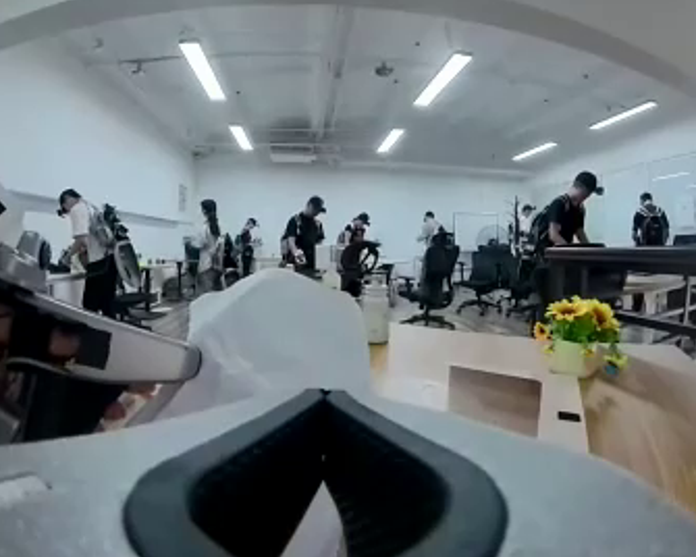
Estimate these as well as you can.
larger camera distance the surface at column 289, row 82 or the surface at column 59, row 292 ... surface at column 289, row 82
larger camera distance the surface at column 495, row 57 or the surface at column 86, row 107 ... surface at column 495, row 57
larger camera distance the surface at column 200, row 146 or the surface at column 111, row 44 ... surface at column 200, row 146
